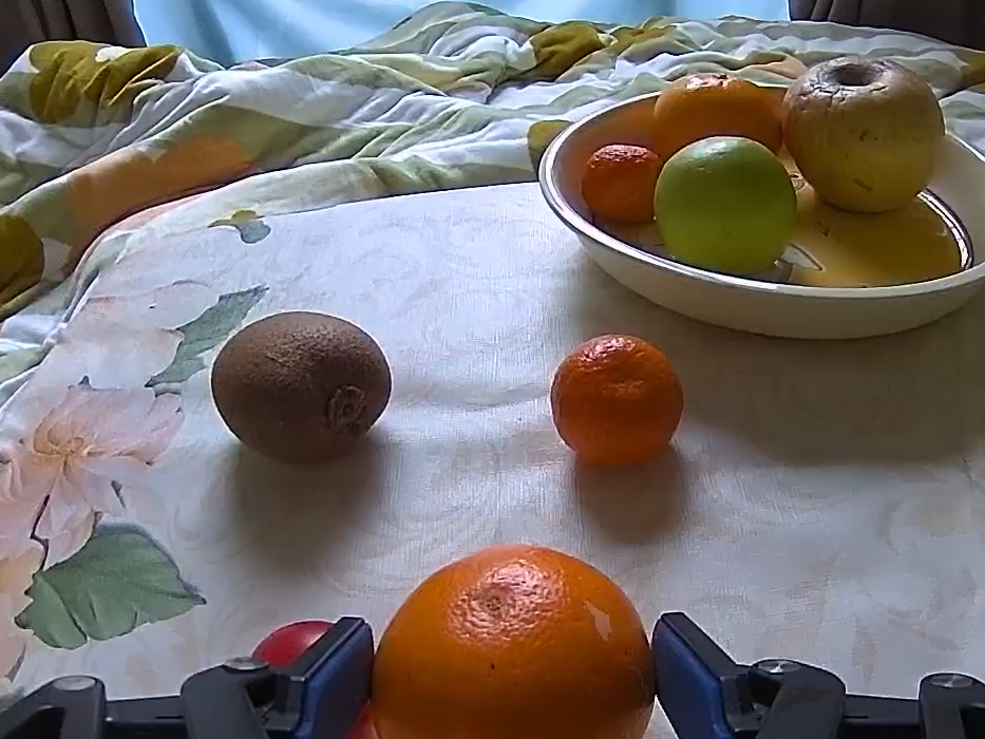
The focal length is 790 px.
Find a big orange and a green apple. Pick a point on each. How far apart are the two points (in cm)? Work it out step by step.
Big orange: at (516, 668), depth ~ 12.8 cm
Green apple: at (722, 192), depth ~ 25.5 cm
Difference in the image plane ~ 14.5 cm
Depth difference = 25.5 - 12.8 = 12.7 cm
Distance = sqrt(difference in the image plane**2 + depth difference**2) = sqrt(14.5**2 + 12.7**2) = 19.3 cm
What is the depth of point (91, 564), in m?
0.224
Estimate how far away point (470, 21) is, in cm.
113.3
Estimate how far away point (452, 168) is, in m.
0.738
